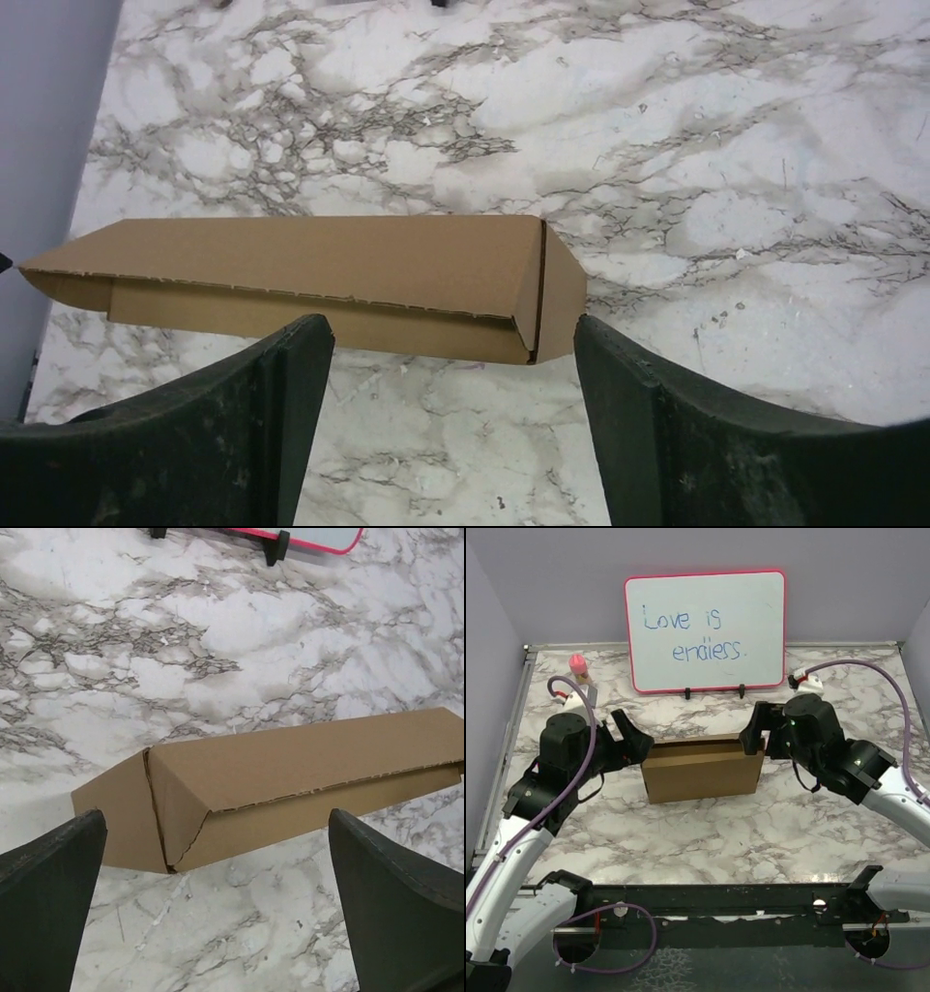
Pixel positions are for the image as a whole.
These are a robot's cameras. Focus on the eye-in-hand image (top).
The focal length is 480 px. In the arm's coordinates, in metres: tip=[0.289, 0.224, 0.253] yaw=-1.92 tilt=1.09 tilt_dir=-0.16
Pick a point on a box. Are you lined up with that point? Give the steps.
Box: at (328, 273)
Spot straight below the gripper: (500, 333)
Offset right in the image ≈ -0.071 m
Offset up in the image ≈ 0.026 m
Image right, in the arm's axes = (cos(yaw), sin(yaw)) = (cos(-1.92), sin(-1.92)) = (-0.342, -0.940)
Image up, in the arm's axes = (-sin(yaw), cos(yaw)) = (0.940, -0.342)
Move = offset right × image right + offset up × image up = -0.071 × (-0.342, -0.940) + 0.026 × (0.940, -0.342) = (0.049, 0.058) m
Target = tip + move = (0.289, 0.224) + (0.049, 0.058) = (0.338, 0.282) m
Length of the move = √(0.049² + 0.058²) = 0.076 m
Lined up (within 0.02 m)? 0.076 ≥ 0.02, so no
